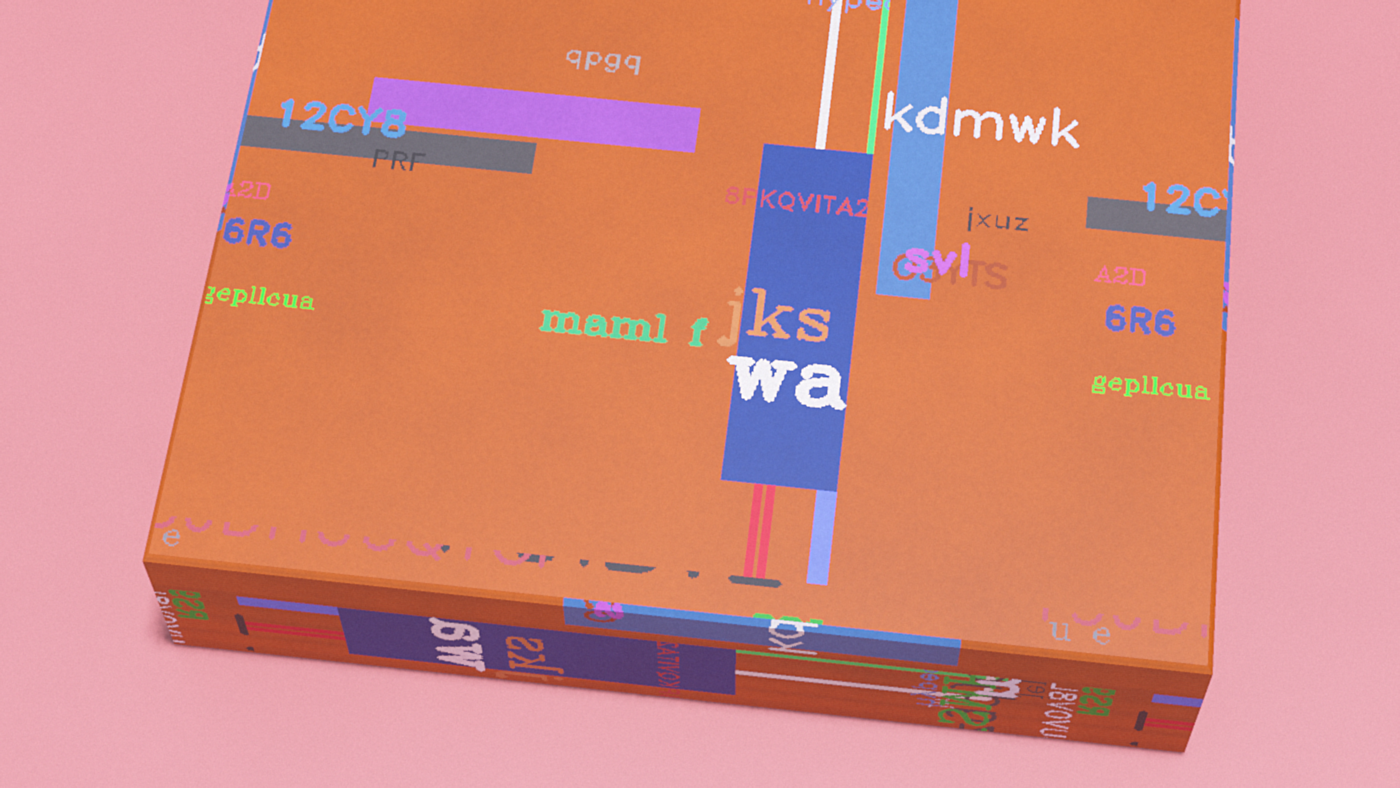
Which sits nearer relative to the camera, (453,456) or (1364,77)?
(453,456)

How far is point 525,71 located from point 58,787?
0.115 meters

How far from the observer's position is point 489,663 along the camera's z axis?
0.403 meters

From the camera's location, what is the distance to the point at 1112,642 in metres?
0.380

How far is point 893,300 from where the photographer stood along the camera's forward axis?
1.324 feet

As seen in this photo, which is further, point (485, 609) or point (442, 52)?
point (442, 52)

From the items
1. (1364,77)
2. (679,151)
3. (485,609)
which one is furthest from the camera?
(1364,77)

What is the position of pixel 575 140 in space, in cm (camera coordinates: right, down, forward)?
(-1.7, -3.5, 41.6)

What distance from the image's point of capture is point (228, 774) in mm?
402

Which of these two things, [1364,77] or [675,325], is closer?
[675,325]

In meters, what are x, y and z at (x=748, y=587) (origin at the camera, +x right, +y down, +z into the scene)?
(0.006, 0.024, 0.384)

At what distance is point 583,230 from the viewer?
40.9 centimetres

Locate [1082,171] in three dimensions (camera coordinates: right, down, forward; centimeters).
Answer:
(5.2, -3.0, 41.3)

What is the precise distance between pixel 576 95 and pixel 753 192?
0.095ft

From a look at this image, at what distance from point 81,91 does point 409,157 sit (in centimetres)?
6.6

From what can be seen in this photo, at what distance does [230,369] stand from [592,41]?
0.070 m

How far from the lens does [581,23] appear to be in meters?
0.425

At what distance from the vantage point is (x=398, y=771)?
0.402m

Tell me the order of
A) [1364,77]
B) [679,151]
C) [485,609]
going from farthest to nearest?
1. [1364,77]
2. [679,151]
3. [485,609]

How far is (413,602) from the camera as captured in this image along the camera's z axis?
1.274 feet

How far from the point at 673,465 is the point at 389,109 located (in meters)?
0.067

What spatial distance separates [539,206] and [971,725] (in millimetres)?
90

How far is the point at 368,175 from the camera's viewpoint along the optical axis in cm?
41.3
